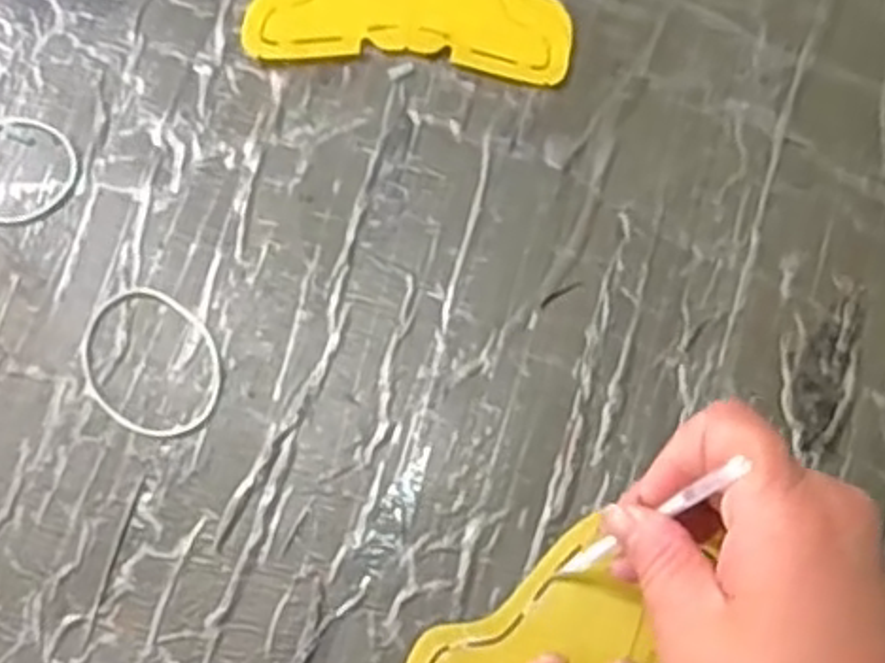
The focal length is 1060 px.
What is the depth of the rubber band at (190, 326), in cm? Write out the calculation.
Edge pixels: (150, 286), (150, 441)
Actual size ≈ 5.8 cm
Size in the image = 441 - 286 = 155 px
Distance = focal length · actual size / size in the image = 1060 · 5.8 / 155 = 39.7 cm
